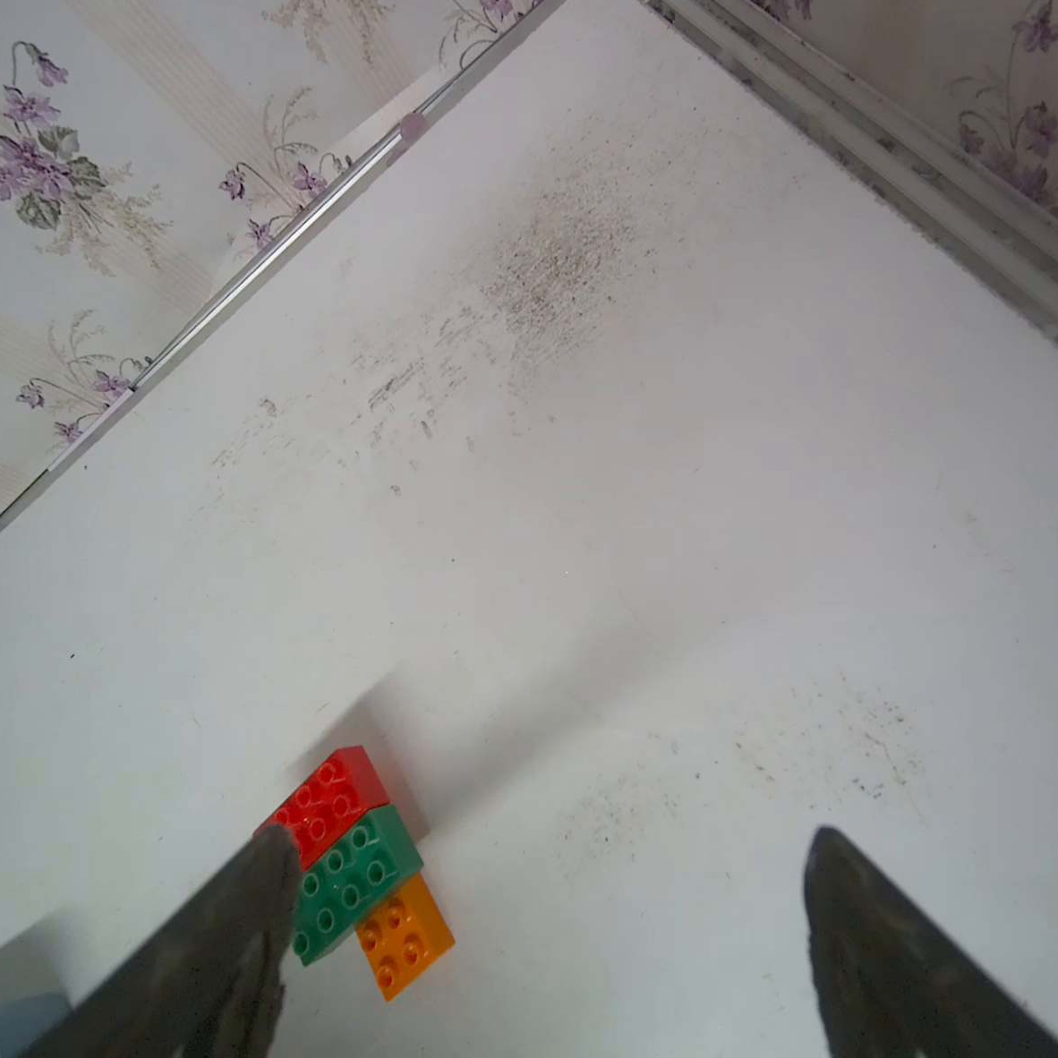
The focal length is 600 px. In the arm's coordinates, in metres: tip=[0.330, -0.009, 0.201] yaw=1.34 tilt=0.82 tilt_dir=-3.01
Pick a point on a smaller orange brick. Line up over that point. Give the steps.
Smaller orange brick: at (407, 932)
Where the gripper would land: (692, 764)
Offset right in the image ≈ -0.131 m
Offset up in the image ≈ -0.072 m
Image right, in the arm's axes = (cos(yaw), sin(yaw)) = (cos(1.34), sin(1.34)) = (0.229, 0.973)
Image up, in the arm's axes = (-sin(yaw), cos(yaw)) = (-0.973, 0.229)
Move = offset right · image right + offset up · image up = -0.131 · (0.229, 0.973) + (-0.072) · (-0.973, 0.229) = (0.040, -0.144) m
Goal = tip + move = (0.330, -0.009) + (0.040, -0.144) = (0.370, -0.153) m
Length of the move = √(0.040² + (-0.144)²) = 0.149 m
Lined up before moving (within 0.02 m)? 0.149 ≥ 0.02, so no
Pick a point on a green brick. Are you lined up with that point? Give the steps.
Green brick: at (357, 882)
Where the gripper would land: (692, 764)
Offset right in the image ≈ -0.147 m
Offset up in the image ≈ -0.050 m
Image right, in the arm's axes = (cos(yaw), sin(yaw)) = (cos(1.34), sin(1.34)) = (0.229, 0.973)
Image up, in the arm's axes = (-sin(yaw), cos(yaw)) = (-0.973, 0.229)
Move = offset right · image right + offset up · image up = -0.147 · (0.229, 0.973) + (-0.050) · (-0.973, 0.229) = (0.015, -0.154) m
Goal = tip + move = (0.330, -0.009) + (0.015, -0.154) = (0.345, -0.163) m
Length of the move = √(0.015² + (-0.154)²) = 0.155 m
Lined up (within 0.02 m)? 0.155 ≥ 0.02, so no
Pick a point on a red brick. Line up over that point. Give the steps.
Red brick: at (328, 803)
Where the gripper would land: (692, 764)
Offset right in the image ≈ -0.168 m
Offset up in the image ≈ -0.020 m
Image right, in the arm's axes = (cos(yaw), sin(yaw)) = (cos(1.34), sin(1.34)) = (0.229, 0.973)
Image up, in the arm's axes = (-sin(yaw), cos(yaw)) = (-0.973, 0.229)
Move = offset right · image right + offset up · image up = -0.168 · (0.229, 0.973) + (-0.020) · (-0.973, 0.229) = (-0.019, -0.168) m
Goal = tip + move = (0.330, -0.009) + (-0.019, -0.168) = (0.311, -0.177) m
Length of the move = √((-0.019)² + (-0.168)²) = 0.169 m
Lined up before moving (within 0.02 m)? 0.169 ≥ 0.02, so no
